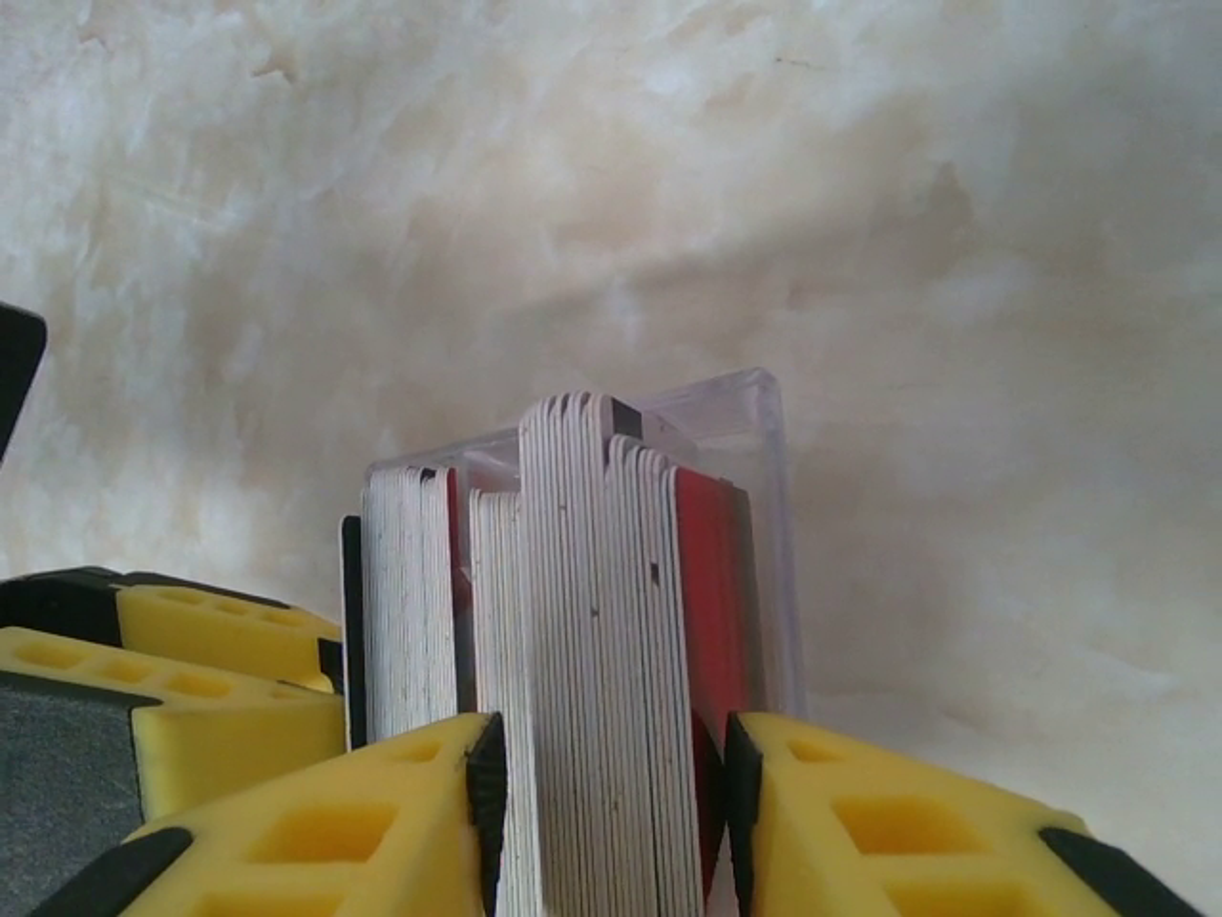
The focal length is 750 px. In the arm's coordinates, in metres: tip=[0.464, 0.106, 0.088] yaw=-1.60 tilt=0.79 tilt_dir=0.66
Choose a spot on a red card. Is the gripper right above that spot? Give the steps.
Red card: at (713, 614)
Spot straight below the gripper: (645, 739)
Gap right in the picture: about 0.007 m
Gap up in the picture: about 0.016 m
Picture right, in the arm's axes = (cos(yaw), sin(yaw)) = (cos(-1.60), sin(-1.60)) = (-0.029, -1.000)
Picture up, in the arm's axes = (-sin(yaw), cos(yaw)) = (1.000, -0.029)
Move = gap right * picture right + gap up * picture up = 0.007 * (-0.029, -1.000) + 0.016 * (1.000, -0.029) = (0.016, -0.007) m
New position = tip + move = (0.464, 0.106) + (0.016, -0.007) = (0.480, 0.099) m
Length of the move = sqrt(0.016^2 + (-0.007)^2) = 0.017 m
Lined up (within 0.02 m)? 0.017 < 0.02, so yes
